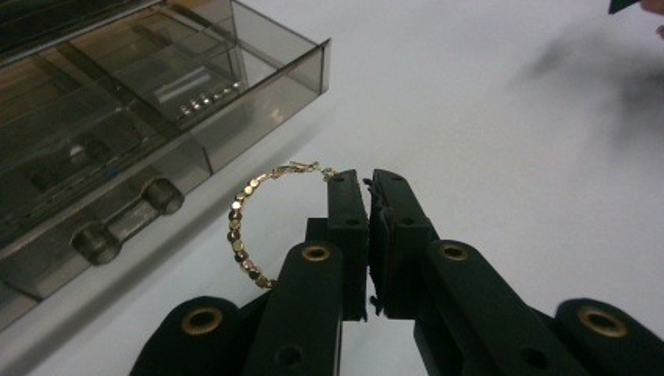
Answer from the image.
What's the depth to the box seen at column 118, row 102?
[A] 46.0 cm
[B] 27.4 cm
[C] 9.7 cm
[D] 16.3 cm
D
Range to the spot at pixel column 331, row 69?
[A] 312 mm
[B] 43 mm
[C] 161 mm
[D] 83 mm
A
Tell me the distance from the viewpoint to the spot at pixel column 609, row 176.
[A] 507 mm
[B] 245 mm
B
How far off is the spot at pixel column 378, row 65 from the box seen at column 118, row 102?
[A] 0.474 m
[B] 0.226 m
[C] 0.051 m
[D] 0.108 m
B
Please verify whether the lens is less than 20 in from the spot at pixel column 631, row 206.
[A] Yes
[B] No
A
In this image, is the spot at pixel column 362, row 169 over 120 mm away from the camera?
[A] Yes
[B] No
A
